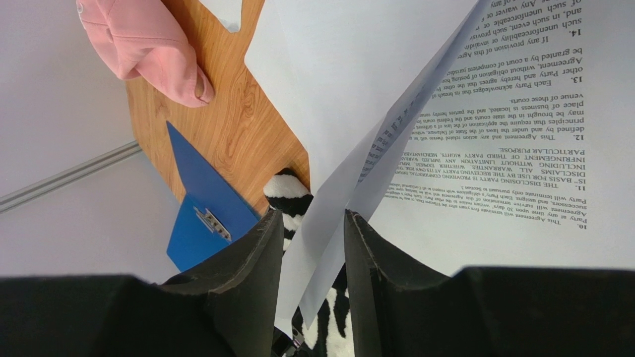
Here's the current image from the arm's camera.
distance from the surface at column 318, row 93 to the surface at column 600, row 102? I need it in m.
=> Approx. 0.195 m
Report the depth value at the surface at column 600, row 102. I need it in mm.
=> Approx. 150 mm
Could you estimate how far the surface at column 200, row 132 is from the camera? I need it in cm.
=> Approx. 55.5 cm
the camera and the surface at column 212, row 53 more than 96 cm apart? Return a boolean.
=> False
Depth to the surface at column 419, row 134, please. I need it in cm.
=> Approx. 23.1 cm
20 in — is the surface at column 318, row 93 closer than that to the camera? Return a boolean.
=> True
